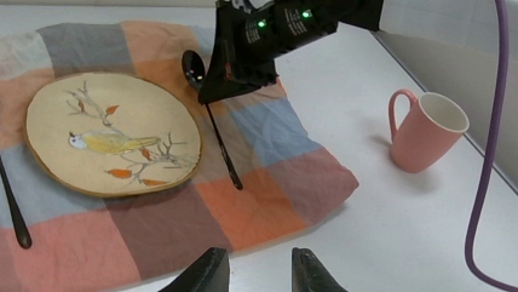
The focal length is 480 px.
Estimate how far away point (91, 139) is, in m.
0.54
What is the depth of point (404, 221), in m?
0.66
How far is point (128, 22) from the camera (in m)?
0.64
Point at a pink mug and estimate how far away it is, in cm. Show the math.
Location: (426, 131)
Edge pixels: (429, 92), (429, 166)
Size in pixels = 166 - 92 = 74 px
True size ≈ 10.7 cm
Distance = focal length * true size / size in pixels = 480 * 10.7 / 74 = 69.4 cm
